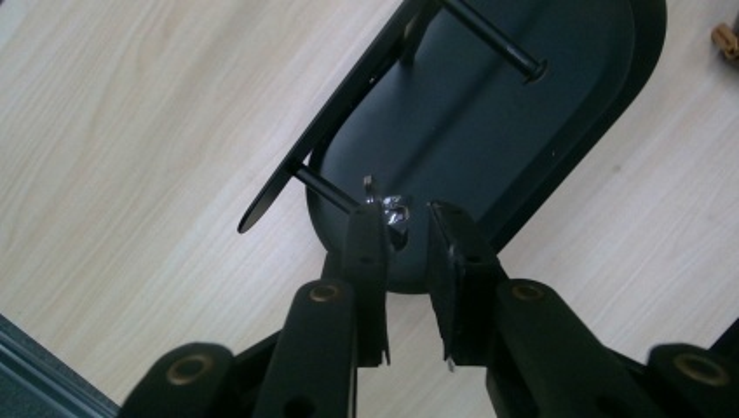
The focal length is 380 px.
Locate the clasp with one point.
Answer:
[389,209]

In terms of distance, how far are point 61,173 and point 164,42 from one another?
0.132 m

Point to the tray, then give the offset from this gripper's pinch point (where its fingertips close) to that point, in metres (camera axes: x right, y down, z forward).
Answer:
(523, 148), offset (0.108, -0.054, 0.174)

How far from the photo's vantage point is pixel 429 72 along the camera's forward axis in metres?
0.283

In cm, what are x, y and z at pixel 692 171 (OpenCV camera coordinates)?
(24.8, -2.9, 28.8)

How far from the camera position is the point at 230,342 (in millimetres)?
306

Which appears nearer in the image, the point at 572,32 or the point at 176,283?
the point at 572,32

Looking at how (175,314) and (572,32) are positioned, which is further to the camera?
(175,314)

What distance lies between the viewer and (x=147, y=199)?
0.297m

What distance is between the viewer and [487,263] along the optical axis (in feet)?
0.260

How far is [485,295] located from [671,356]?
3.1 centimetres

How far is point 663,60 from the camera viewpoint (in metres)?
0.282

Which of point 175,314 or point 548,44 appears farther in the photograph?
point 175,314

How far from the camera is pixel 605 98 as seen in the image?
283mm

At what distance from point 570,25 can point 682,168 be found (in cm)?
13.9

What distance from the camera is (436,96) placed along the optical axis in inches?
11.21

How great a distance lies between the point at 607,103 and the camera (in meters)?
0.284

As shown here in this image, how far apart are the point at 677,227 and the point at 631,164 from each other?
61 mm

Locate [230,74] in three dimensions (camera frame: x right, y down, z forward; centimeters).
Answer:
(-10.6, -10.3, 28.8)
